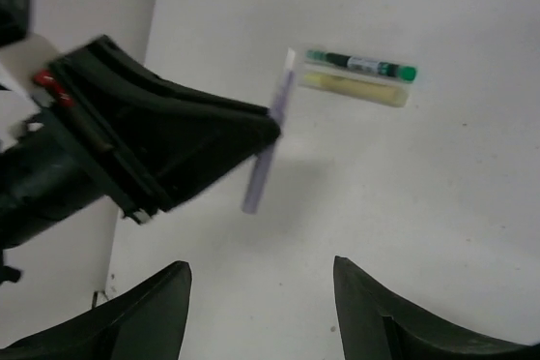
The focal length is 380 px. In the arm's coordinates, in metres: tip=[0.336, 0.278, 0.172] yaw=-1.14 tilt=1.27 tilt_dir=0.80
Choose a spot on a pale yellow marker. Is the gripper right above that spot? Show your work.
Pale yellow marker: at (387, 94)
Where the gripper would land: (441, 278)
Gap right in the image ≈ -0.018 m
Gap up in the image ≈ 0.133 m
Image right, in the arm's axes = (cos(yaw), sin(yaw)) = (cos(-1.14), sin(-1.14)) = (0.418, -0.909)
Image up, in the arm's axes = (-sin(yaw), cos(yaw)) = (0.909, 0.418)
Move = gap right × image right + gap up × image up = -0.018 × (0.418, -0.909) + 0.133 × (0.909, 0.418) = (0.113, 0.072) m
New position = tip + move = (0.336, 0.278) + (0.113, 0.072) = (0.449, 0.350) m
Length of the move = √(0.113² + 0.072²) = 0.134 m
Lined up (within 0.02 m)? 0.134 ≥ 0.02, so no
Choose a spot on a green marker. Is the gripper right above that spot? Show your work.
Green marker: at (405, 74)
Where the gripper would land: (441, 278)
Gap right in the image ≈ -0.002 m
Gap up in the image ≈ 0.140 m
Image right, in the arm's axes = (cos(yaw), sin(yaw)) = (cos(-1.14), sin(-1.14)) = (0.418, -0.909)
Image up, in the arm's axes = (-sin(yaw), cos(yaw)) = (0.909, 0.418)
Move = gap right × image right + gap up × image up = -0.002 × (0.418, -0.909) + 0.140 × (0.909, 0.418) = (0.126, 0.060) m
New position = tip + move = (0.336, 0.278) + (0.126, 0.060) = (0.462, 0.338) m
Length of the move = √(0.126² + 0.060²) = 0.140 m
Lined up (within 0.02 m)? 0.140 ≥ 0.02, so no
